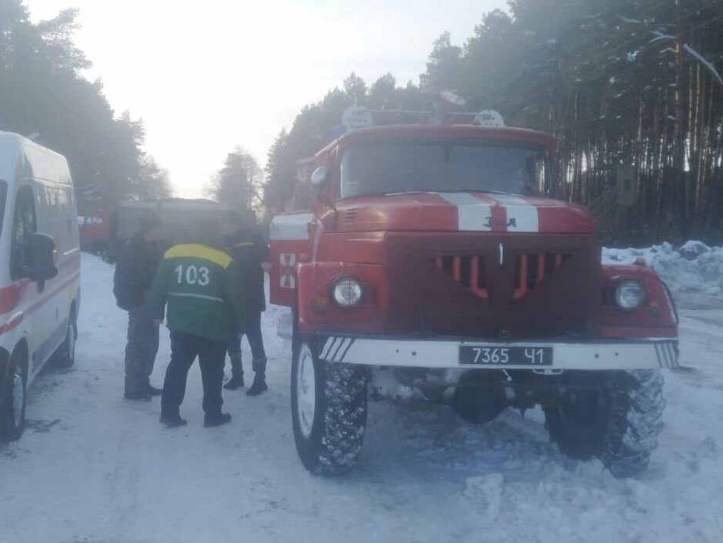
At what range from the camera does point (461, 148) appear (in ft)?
22.8

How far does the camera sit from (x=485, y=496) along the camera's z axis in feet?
18.5

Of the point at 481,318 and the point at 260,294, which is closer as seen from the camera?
the point at 481,318

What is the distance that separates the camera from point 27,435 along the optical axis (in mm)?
6896

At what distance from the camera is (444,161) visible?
6891mm

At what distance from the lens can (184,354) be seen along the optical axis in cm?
731

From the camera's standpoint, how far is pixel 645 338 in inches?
226

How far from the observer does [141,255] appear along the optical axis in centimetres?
837

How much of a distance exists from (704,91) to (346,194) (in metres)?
30.1

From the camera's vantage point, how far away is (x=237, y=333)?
291 inches

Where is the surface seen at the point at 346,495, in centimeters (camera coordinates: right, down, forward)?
(-10, 149, 574)

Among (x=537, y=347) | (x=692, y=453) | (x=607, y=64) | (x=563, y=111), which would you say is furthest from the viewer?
(x=563, y=111)

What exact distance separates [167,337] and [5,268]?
246 inches

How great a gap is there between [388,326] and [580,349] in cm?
118

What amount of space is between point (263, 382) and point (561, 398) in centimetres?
379

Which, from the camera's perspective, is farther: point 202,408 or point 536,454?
point 202,408

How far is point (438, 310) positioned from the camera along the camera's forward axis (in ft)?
18.0

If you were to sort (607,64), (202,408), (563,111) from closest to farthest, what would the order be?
(202,408)
(607,64)
(563,111)

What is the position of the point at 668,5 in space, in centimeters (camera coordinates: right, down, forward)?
(1031, -894, 2964)

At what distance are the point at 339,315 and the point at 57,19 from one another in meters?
51.9

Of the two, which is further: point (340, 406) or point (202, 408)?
point (202, 408)

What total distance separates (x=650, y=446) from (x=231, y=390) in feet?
15.0

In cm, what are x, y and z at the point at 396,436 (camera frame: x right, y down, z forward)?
(29, 139, 723)
